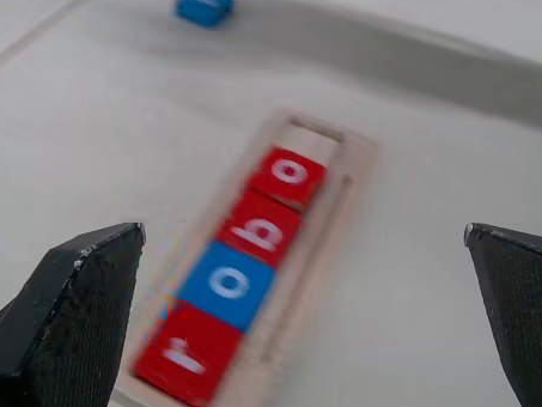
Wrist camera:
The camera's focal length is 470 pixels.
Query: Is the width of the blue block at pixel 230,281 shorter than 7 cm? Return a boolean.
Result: true
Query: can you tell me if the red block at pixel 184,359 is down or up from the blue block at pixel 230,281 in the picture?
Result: down
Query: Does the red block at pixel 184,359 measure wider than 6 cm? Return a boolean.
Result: false
